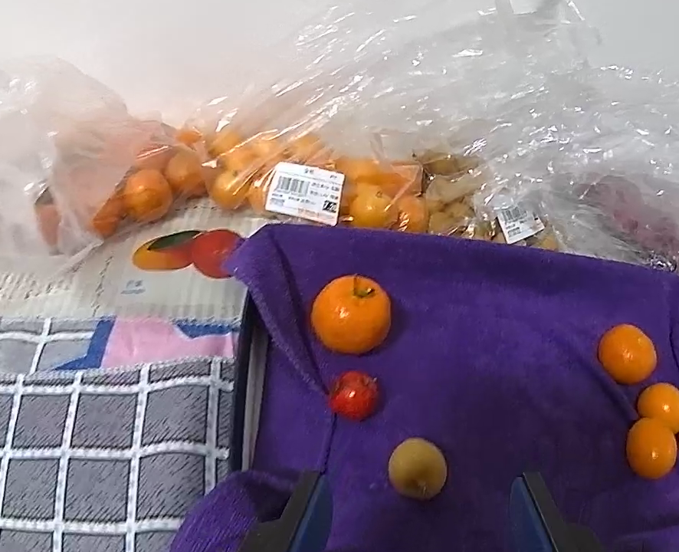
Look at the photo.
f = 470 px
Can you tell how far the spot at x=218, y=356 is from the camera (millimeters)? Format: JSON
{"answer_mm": 253}
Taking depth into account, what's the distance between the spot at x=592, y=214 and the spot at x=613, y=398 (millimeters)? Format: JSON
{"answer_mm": 146}
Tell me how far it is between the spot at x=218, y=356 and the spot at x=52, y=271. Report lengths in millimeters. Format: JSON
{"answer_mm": 155}
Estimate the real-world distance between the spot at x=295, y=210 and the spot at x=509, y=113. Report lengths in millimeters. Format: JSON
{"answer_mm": 174}
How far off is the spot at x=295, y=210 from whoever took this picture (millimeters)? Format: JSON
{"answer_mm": 338}
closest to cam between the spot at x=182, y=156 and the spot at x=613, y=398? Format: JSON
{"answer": "spot at x=613, y=398"}
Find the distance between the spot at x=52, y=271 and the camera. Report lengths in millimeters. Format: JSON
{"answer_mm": 294}
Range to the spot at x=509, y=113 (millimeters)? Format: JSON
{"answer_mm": 327}
